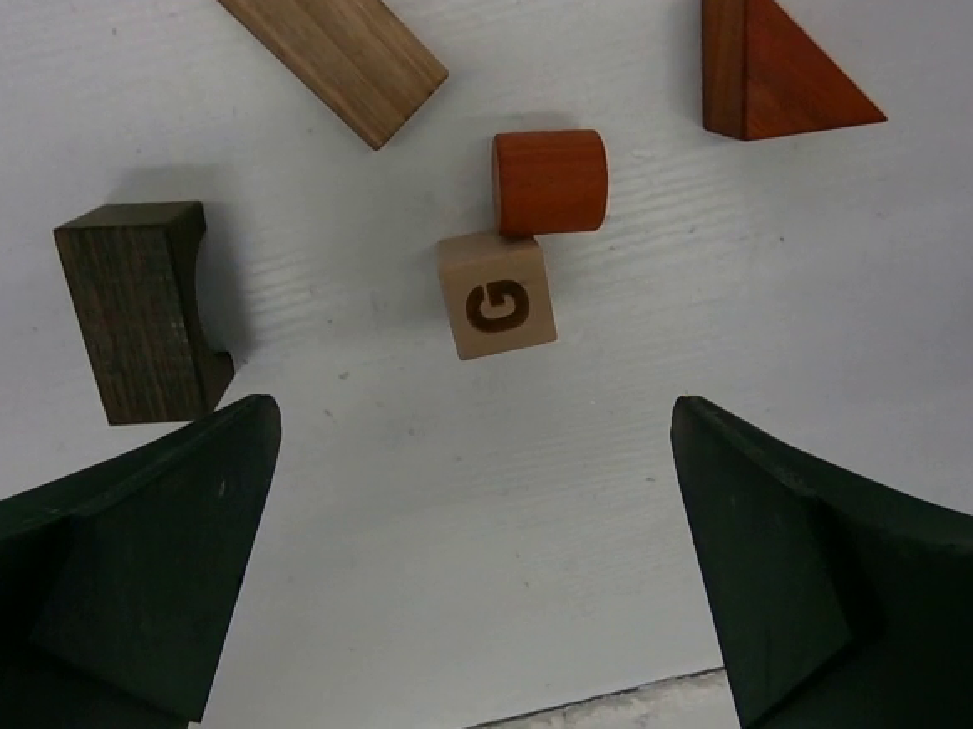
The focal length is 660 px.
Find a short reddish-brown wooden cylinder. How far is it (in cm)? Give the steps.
Position in the image: (551, 175)
Opposite edges: (495, 185), (607, 180)
Apparent size = sqrt((607 - 495)**2 + (185 - 180)**2) = 112 px
True size ~ 3.1 cm
Depth = focal length * true size / apparent size = 660 * 3.1 / 112 = 18.3 cm
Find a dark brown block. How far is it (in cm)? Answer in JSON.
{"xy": [128, 255], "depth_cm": 17.1}
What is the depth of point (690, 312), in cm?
22.9
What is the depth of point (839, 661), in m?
0.078
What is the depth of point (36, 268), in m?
0.199
